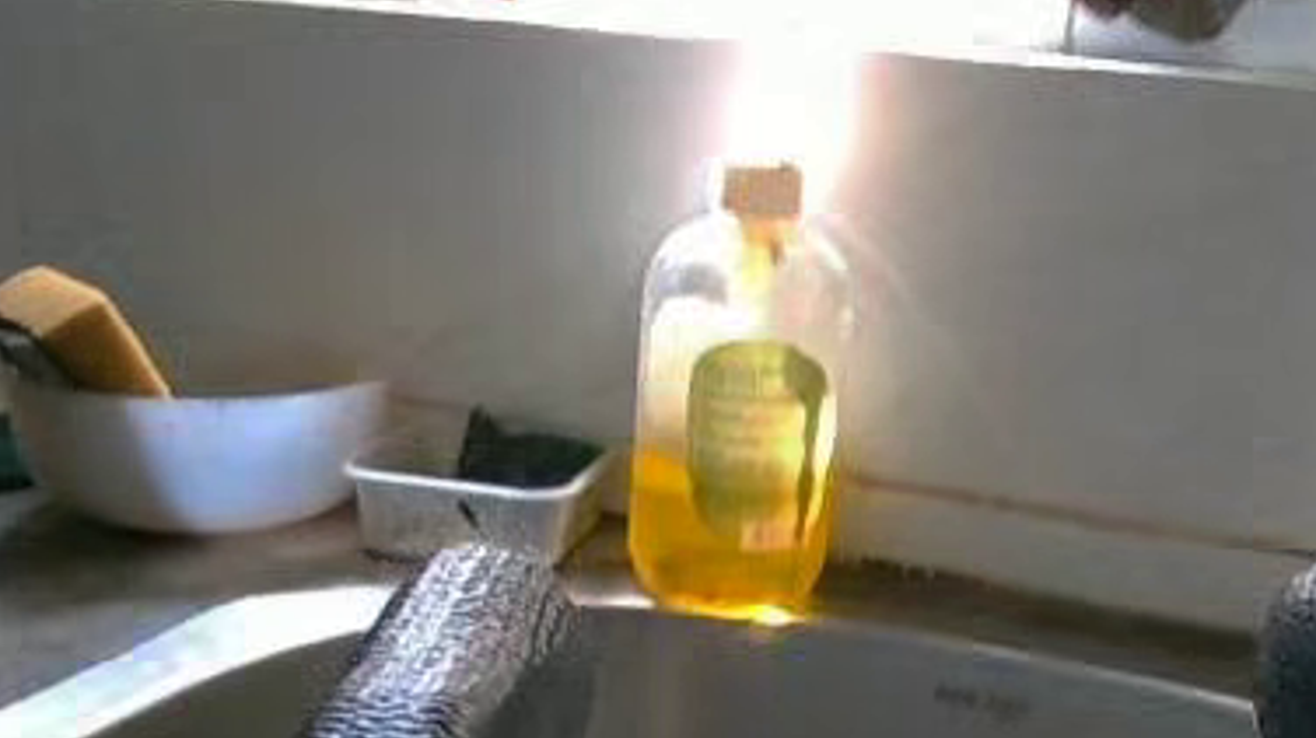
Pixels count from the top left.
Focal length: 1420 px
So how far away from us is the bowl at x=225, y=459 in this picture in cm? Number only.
47.1

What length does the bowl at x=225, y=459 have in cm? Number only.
10.9

